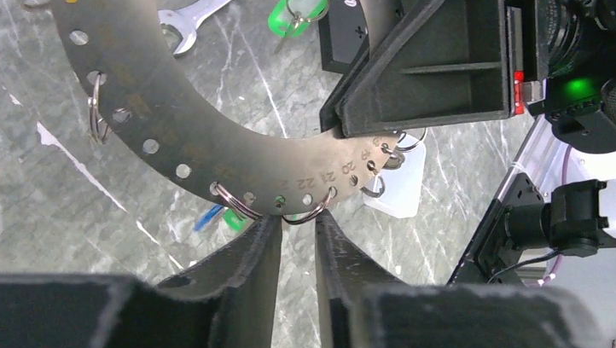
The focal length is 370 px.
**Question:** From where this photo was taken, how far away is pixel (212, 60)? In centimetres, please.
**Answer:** 39.0 cm, roughly.

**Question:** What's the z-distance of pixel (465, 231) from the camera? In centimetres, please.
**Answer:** Roughly 51.8 cm from the viewpoint.

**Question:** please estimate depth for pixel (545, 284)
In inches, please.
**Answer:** Its depth is about 22.7 in.

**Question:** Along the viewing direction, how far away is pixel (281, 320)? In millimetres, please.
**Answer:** Roughly 369 mm.

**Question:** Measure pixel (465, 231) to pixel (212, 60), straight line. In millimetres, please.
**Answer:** The distance is about 403 mm.

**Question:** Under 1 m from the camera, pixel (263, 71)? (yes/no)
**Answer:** Yes.

